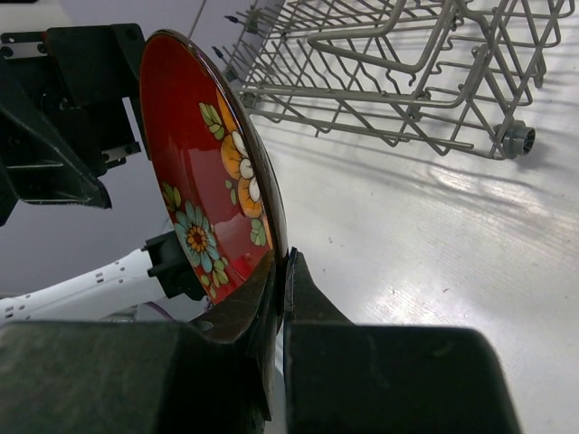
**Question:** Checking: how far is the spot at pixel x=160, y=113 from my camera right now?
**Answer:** Approximately 0.202 m

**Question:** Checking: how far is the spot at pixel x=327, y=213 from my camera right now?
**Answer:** Approximately 0.498 m

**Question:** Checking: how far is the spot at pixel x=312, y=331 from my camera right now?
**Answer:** Approximately 0.033 m

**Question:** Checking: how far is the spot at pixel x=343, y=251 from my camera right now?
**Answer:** Approximately 0.464 m

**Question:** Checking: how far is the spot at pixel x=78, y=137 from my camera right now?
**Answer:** Approximately 0.250 m

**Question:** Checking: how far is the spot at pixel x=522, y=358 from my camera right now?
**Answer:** Approximately 0.307 m

